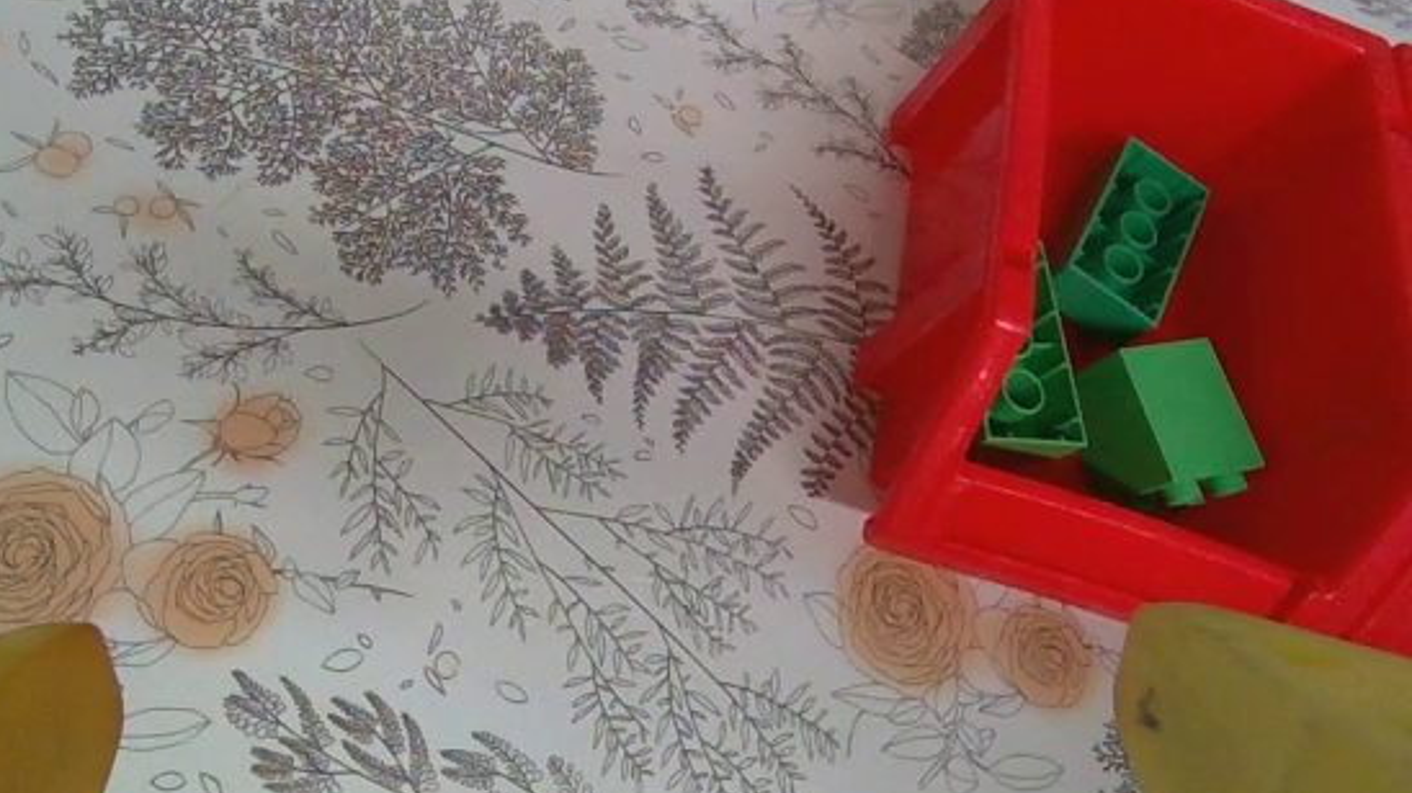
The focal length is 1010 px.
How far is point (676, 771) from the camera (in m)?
0.237
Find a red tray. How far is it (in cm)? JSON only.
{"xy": [1111, 39], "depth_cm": 30.3}
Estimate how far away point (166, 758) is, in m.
0.215
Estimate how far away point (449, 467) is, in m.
0.256
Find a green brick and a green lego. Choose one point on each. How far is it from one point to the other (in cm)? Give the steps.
Green brick: at (1031, 418), depth ≈ 28.2 cm
Green lego: at (1168, 436), depth ≈ 26.9 cm
Gap across the image ≈ 3.2 cm
Depth gap = 28.2 - 26.9 = 1.3 cm
Straight-line distance = sqrt(gap across the image^2 + depth gap^2) = sqrt(3.2^2 + 1.3^2) = 3.5 cm
